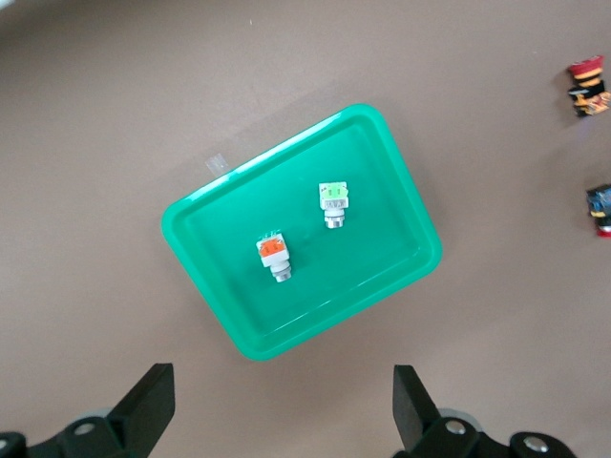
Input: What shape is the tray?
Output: Rectangle with rounded corners
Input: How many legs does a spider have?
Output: Eight legs
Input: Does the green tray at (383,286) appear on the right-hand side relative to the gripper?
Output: Yes.
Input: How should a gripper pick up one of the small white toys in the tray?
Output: Gently, by its sides
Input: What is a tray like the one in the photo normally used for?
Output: It is normally used for holding or carrying small items together.
